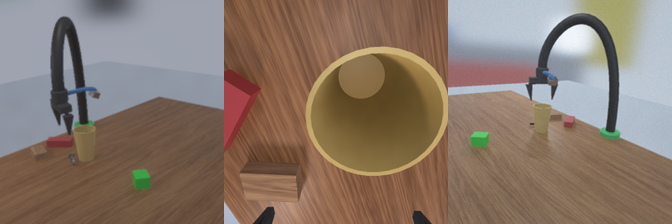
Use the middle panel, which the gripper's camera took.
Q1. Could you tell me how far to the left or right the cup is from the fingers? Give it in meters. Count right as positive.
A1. 0.033

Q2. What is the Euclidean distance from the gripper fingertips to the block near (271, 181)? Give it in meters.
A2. 0.145

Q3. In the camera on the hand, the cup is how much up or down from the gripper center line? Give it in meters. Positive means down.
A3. -0.038

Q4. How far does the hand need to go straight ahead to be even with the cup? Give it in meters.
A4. 0.080

